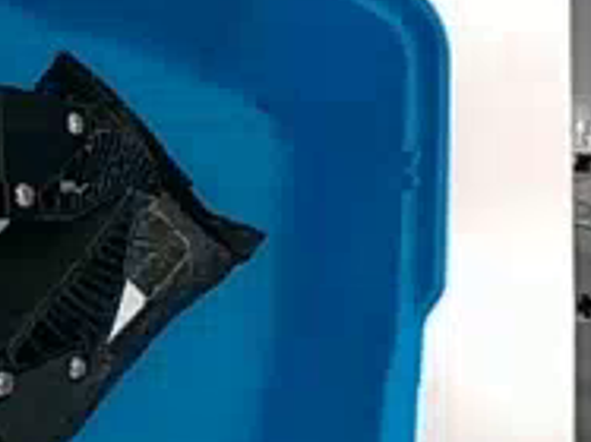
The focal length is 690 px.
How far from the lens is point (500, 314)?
36.2 cm

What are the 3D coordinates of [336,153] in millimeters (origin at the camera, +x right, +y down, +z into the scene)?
(17, -27, 279)

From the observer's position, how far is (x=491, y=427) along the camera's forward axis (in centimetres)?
34.0

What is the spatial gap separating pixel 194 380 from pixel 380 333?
0.237 ft

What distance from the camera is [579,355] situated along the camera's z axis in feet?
5.300

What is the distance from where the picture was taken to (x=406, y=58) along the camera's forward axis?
10.32 inches

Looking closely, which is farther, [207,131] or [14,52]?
[207,131]

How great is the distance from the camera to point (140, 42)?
270mm

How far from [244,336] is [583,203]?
4.348 ft

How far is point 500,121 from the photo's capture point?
398 millimetres

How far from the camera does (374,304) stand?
23.9 centimetres

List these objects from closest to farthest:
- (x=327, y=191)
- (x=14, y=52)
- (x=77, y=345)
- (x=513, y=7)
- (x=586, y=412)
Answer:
(x=77, y=345)
(x=14, y=52)
(x=327, y=191)
(x=513, y=7)
(x=586, y=412)

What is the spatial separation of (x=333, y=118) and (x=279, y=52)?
3.4 centimetres

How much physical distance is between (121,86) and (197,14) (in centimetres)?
3.9

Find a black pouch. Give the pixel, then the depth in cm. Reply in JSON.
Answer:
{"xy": [178, 254], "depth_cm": 22.4}

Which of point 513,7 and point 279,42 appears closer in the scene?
point 279,42

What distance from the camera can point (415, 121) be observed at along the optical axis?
0.837ft

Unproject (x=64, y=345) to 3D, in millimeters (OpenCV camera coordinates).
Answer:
(-54, 30, 168)
